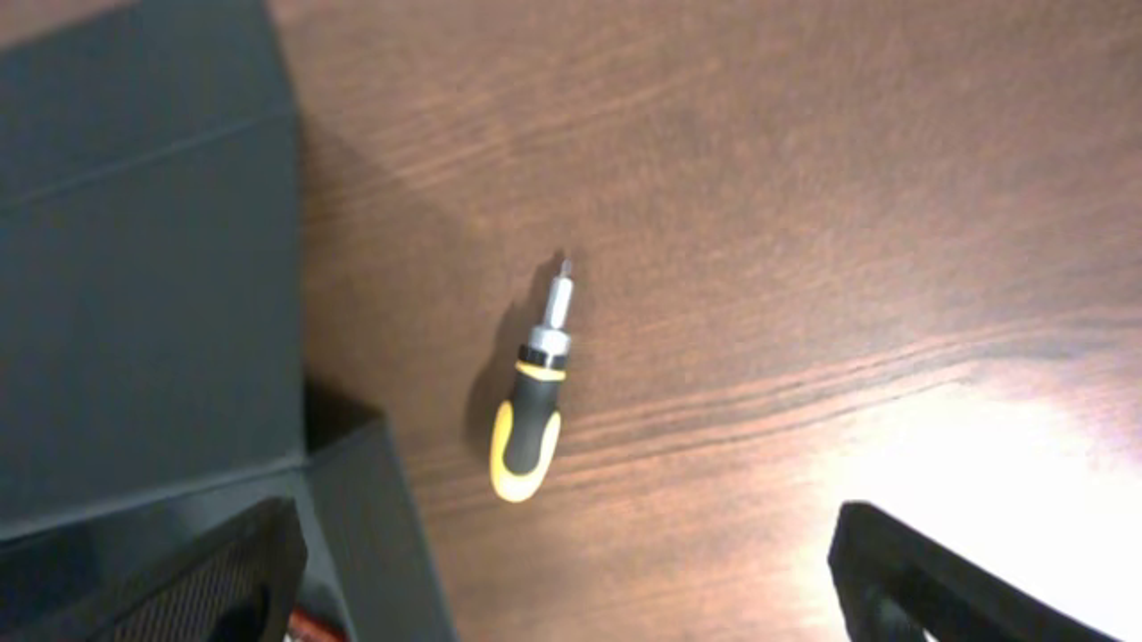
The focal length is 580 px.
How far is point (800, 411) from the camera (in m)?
0.285
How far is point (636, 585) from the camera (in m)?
0.303
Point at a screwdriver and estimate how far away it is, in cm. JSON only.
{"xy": [529, 421], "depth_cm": 26.9}
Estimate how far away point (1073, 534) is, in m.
0.278
